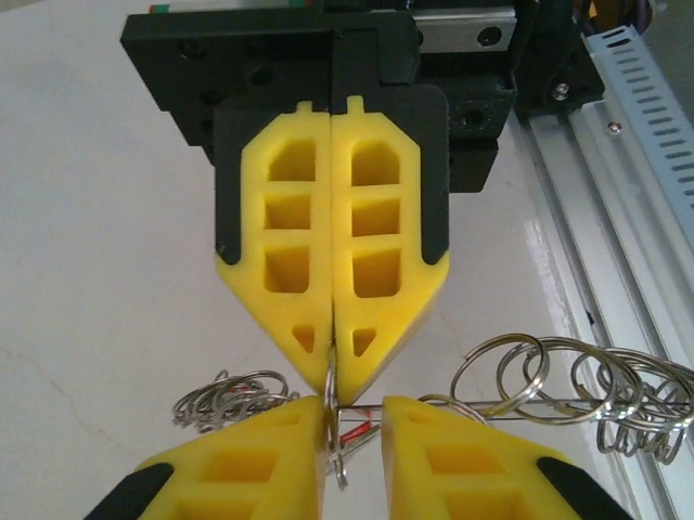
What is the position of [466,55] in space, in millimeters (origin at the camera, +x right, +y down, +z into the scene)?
(33, -56, 117)

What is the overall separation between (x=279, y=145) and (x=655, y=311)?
0.966 ft

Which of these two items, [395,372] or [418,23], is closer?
[418,23]

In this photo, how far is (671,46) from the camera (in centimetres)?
36.0

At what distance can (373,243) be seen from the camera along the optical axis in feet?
0.299

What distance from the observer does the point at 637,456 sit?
25.2 centimetres

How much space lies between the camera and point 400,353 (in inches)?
11.79

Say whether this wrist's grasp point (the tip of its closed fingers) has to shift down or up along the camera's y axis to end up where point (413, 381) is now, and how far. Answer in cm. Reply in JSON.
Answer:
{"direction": "down", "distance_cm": 4.9}

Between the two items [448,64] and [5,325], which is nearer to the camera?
[448,64]

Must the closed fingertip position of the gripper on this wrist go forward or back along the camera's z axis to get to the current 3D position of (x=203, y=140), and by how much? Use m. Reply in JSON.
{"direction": "forward", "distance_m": 0.038}

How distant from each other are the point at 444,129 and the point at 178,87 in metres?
0.070

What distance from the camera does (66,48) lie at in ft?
1.678

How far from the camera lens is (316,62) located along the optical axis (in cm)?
10.4

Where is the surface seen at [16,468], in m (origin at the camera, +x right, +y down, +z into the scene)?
(-0.247, 0.156, 0.316)

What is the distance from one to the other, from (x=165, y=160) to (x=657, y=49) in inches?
17.78

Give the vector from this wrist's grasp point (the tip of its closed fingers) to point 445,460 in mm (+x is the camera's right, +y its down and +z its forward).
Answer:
(15, -1, -22)

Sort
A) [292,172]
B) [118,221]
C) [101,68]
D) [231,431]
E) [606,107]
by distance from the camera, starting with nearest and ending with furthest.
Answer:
[231,431] → [292,172] → [606,107] → [118,221] → [101,68]

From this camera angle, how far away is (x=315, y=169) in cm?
9.4

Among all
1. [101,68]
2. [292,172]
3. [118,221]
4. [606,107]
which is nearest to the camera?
[292,172]

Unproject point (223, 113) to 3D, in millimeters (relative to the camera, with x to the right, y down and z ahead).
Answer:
(-28, -33, 97)

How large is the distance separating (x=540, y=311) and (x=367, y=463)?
0.156 meters

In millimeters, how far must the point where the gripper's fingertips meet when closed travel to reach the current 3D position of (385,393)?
207

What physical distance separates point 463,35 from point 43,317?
40.2 centimetres

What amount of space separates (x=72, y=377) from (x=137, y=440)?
8.2 centimetres

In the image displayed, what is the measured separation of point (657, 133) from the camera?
330 mm

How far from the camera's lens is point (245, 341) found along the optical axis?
0.323m

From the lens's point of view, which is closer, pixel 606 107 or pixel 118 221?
pixel 606 107
